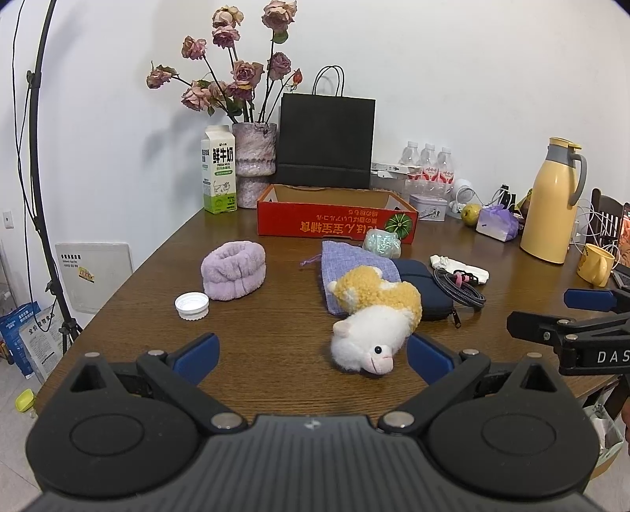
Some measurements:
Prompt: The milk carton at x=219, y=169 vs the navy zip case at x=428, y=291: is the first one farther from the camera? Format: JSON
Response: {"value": true}

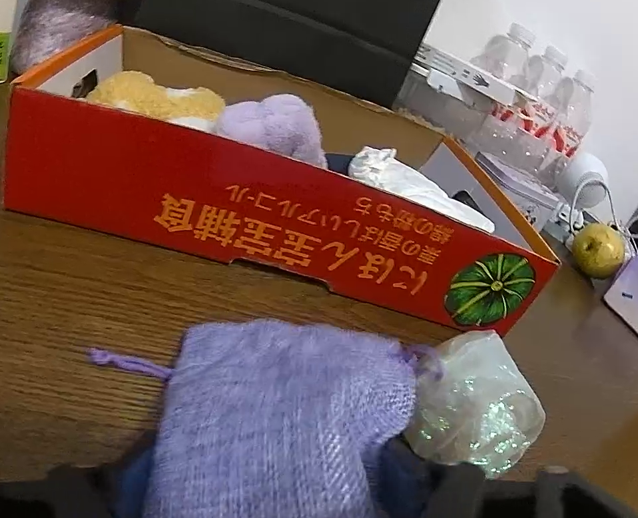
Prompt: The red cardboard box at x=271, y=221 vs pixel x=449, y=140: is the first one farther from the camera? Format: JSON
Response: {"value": false}

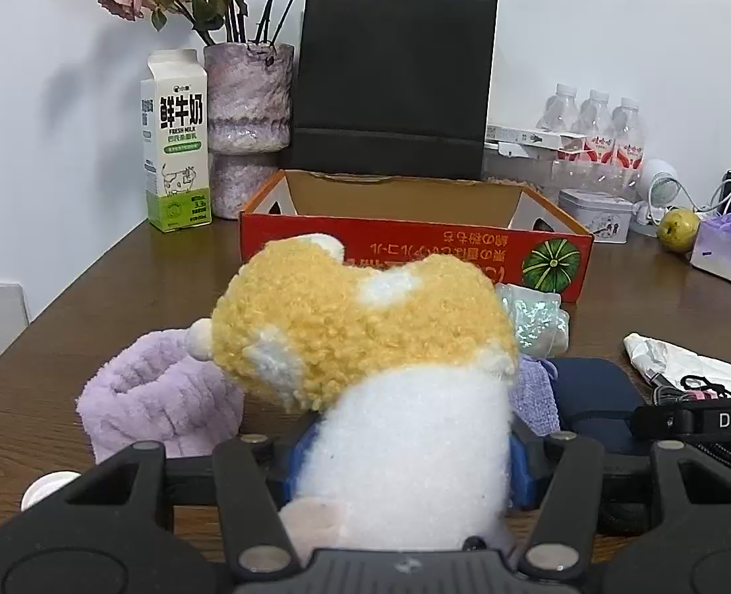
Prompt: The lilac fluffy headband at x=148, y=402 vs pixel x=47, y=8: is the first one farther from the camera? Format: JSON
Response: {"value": false}

